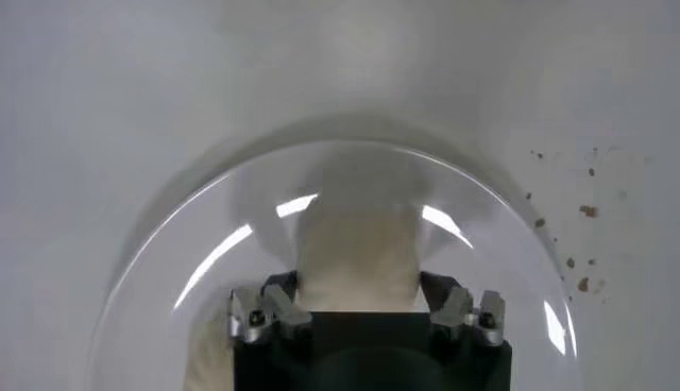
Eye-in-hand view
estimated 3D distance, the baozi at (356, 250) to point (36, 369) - 22 cm
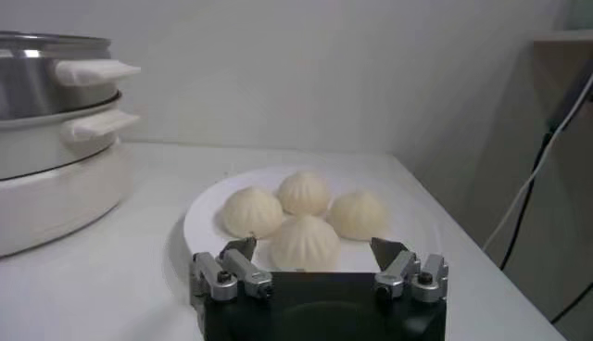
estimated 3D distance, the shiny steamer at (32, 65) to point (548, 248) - 91 cm
